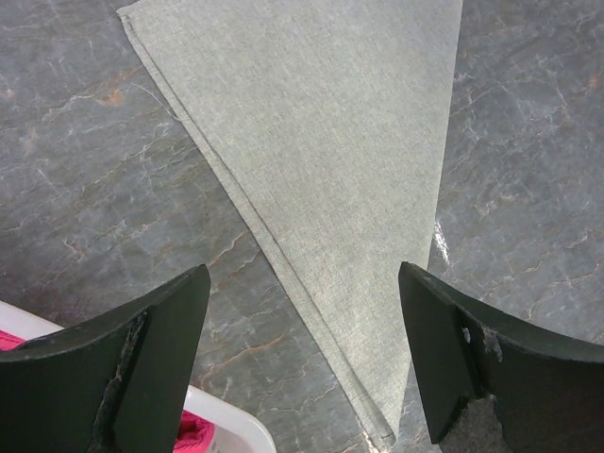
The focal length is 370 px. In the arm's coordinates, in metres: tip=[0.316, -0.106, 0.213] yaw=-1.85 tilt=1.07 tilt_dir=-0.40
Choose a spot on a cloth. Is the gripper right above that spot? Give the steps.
Cloth: at (311, 103)
Where the gripper would land: (259, 285)
Error right in the image: about 0.048 m
Error up in the image: about 0.184 m
Image right, in the arm's axes = (cos(yaw), sin(yaw)) = (cos(-1.85), sin(-1.85)) = (-0.276, -0.961)
Image up, in the arm's axes = (-sin(yaw), cos(yaw)) = (0.961, -0.276)
Move = error right * image right + error up * image up = 0.048 * (-0.276, -0.961) + 0.184 * (0.961, -0.276) = (0.164, -0.097) m
New position = tip + move = (0.316, -0.106) + (0.164, -0.097) = (0.480, -0.203) m
Length of the move = sqrt(0.164^2 + (-0.097)^2) = 0.191 m
Lined up (within 0.02 m)? 0.191 >= 0.02, so no
